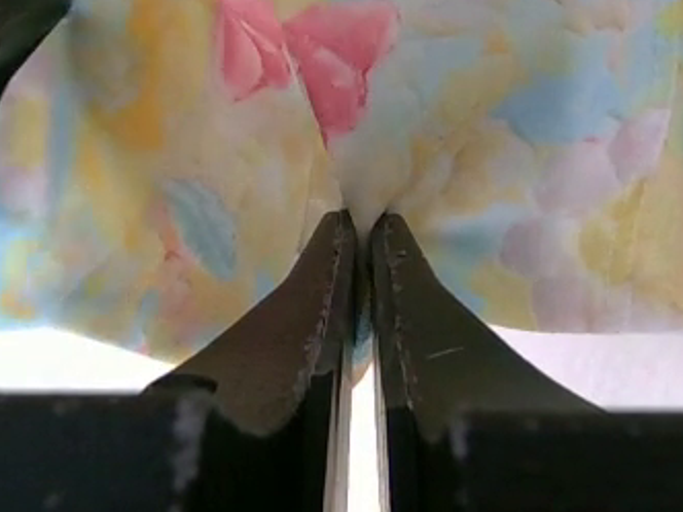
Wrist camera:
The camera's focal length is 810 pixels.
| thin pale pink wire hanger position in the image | Not in the image. |
